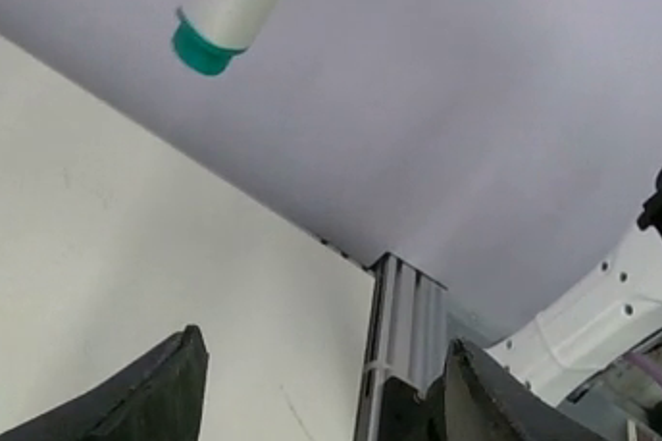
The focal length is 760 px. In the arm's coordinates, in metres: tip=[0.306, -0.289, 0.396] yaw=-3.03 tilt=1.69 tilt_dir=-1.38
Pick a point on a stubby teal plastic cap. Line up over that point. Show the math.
Stubby teal plastic cap: at (204, 56)
Spot straight below the gripper: below the picture
Error right in the picture ≈ -0.047 m
Error up in the picture ≈ 0.014 m
Picture right, in the arm's axes = (cos(yaw), sin(yaw)) = (cos(-3.03), sin(-3.03)) = (-0.994, -0.111)
Picture up, in the arm's axes = (-sin(yaw), cos(yaw)) = (0.111, -0.994)
Move = error right × picture right + error up × picture up = -0.047 × (-0.994, -0.111) + 0.014 × (0.111, -0.994) = (0.048, -0.009) m
Target = tip + move = (0.306, -0.289) + (0.048, -0.009) = (0.354, -0.298) m
Distance to move = √(0.048² + (-0.009)²) = 0.049 m
Lined up already (within 0.02 m)? 0.049 ≥ 0.02, so no
